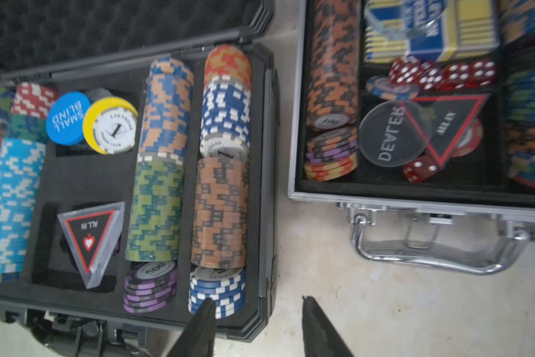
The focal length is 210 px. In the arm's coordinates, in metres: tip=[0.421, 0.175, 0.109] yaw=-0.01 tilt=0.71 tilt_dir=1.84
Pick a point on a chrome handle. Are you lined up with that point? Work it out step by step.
Chrome handle: pixel (435, 256)
Where the gripper would land if lowered straight down: (286, 264)
Offset right in the picture ≈ 0.115 m
Offset up in the picture ≈ 0.010 m
Picture right, in the arm's axes = (cos(yaw), sin(yaw)) = (cos(-0.01), sin(-0.01)) = (1.000, -0.010)
Picture up, in the arm's axes = (-sin(yaw), cos(yaw)) = (0.010, 1.000)
Move = offset right × picture right + offset up × picture up = 0.115 × (1.000, -0.010) + 0.010 × (0.010, 1.000) = (0.115, 0.009) m
New position = tip + move = (0.421, 0.175) + (0.115, 0.009) = (0.536, 0.184) m
Length of the move = √(0.115² + 0.009²) = 0.115 m
Lined up (within 0.02 m)? 0.115 ≥ 0.02, so no
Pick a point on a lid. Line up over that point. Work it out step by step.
Lid: pixel (32, 28)
Where the gripper would land if lowered straight down: (286, 264)
Offset right in the picture ≈ -0.251 m
Offset up in the picture ≈ 0.216 m
Picture right, in the arm's axes = (cos(yaw), sin(yaw)) = (cos(-0.01), sin(-0.01)) = (1.000, -0.010)
Picture up, in the arm's axes = (-sin(yaw), cos(yaw)) = (0.010, 1.000)
Move = offset right × picture right + offset up × picture up = -0.251 × (1.000, -0.010) + 0.216 × (0.010, 1.000) = (-0.249, 0.219) m
New position = tip + move = (0.421, 0.175) + (-0.249, 0.219) = (0.172, 0.394) m
Length of the move = √((-0.249)² + 0.219²) = 0.332 m
Already lined up (within 0.02 m)? 0.332 ≥ 0.02, so no
